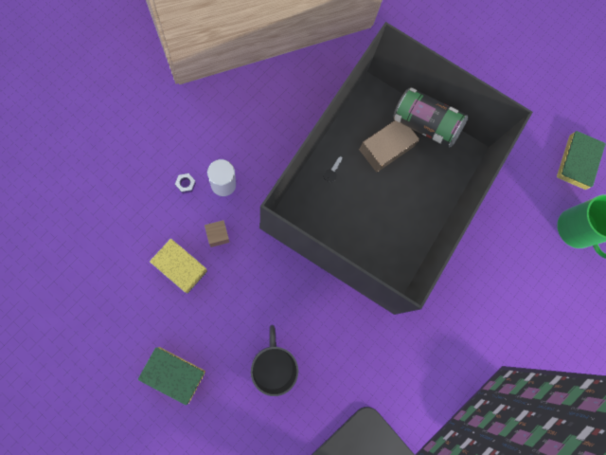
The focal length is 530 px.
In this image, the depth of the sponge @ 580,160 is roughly 1.065 metres.
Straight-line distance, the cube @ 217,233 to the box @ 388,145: 0.365 metres.
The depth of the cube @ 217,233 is 0.960 metres.
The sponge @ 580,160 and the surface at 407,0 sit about 0.490 metres from each other.
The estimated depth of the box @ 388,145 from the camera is 1.016 metres.
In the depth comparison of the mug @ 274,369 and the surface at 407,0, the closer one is the mug @ 274,369.
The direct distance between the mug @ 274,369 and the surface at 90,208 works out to 0.451 metres.
